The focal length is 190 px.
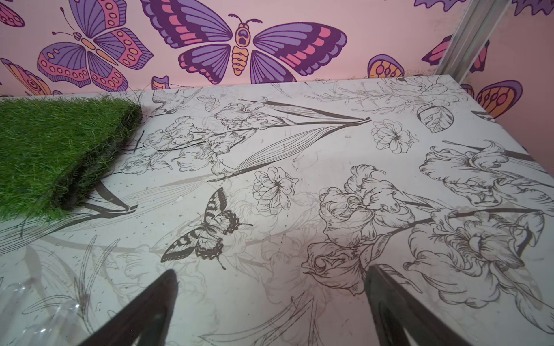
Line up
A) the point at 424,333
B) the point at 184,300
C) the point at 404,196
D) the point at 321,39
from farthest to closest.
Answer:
1. the point at 321,39
2. the point at 404,196
3. the point at 184,300
4. the point at 424,333

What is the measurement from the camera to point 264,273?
17.4 cm

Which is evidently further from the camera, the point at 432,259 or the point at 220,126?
the point at 220,126

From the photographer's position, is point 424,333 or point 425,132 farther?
point 425,132

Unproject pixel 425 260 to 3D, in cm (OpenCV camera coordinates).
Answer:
(13.3, 7.4, 16.8)

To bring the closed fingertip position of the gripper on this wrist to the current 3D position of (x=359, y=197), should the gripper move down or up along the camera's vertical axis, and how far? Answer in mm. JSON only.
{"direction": "up", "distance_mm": 22}

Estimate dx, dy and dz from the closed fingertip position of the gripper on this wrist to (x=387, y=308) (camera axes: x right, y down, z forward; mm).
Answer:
(47, 3, -15)

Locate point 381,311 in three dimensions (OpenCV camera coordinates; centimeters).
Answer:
(4.8, 5.8, 8.5)

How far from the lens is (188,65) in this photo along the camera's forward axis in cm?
42.2

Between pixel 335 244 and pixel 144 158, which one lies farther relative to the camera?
pixel 144 158

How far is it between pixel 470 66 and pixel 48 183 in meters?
0.647

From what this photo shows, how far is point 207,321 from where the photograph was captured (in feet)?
0.510

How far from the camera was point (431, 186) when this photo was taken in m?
0.213

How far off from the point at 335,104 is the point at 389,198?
178 mm

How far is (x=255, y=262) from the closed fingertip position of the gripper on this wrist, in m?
0.092

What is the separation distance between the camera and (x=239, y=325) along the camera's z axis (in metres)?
0.152

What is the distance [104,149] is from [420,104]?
1.549 feet

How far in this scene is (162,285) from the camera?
0.275 feet

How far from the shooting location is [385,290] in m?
0.081

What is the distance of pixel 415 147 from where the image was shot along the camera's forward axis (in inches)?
9.82

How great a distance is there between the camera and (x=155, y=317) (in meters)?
0.081

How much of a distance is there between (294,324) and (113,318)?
0.127m

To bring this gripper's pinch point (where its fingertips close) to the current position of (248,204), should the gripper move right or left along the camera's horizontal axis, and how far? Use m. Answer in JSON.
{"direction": "left", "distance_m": 0.027}

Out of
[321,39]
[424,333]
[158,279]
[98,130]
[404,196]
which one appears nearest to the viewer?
[424,333]

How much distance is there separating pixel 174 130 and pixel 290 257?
269 millimetres

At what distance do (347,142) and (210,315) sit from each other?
9.32 inches

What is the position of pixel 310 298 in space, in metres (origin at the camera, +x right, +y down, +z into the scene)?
(0.031, 0.098, 0.159)
